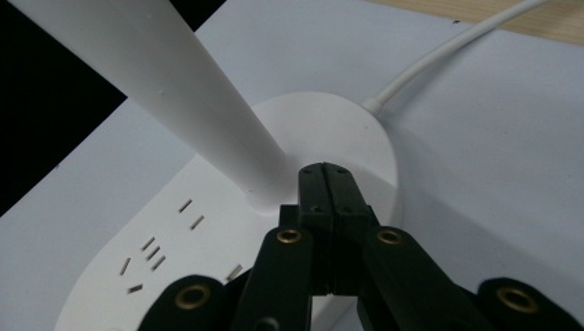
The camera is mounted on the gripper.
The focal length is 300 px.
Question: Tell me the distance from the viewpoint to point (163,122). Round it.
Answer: ~8 centimeters

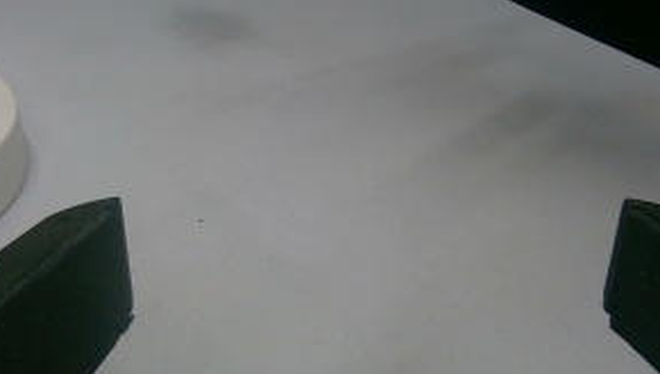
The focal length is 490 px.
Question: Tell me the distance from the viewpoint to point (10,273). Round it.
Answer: ~6 centimeters

